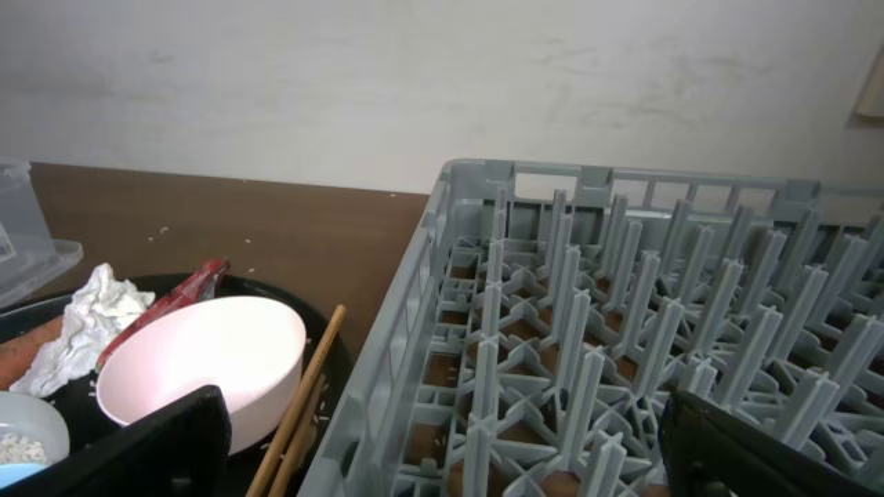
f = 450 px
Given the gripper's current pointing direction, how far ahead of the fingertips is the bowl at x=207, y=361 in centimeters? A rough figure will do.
18 cm more.
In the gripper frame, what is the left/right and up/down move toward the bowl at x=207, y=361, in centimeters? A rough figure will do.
Shift 17 cm to the left and 14 cm down.
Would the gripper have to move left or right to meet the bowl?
Left for the bowl.
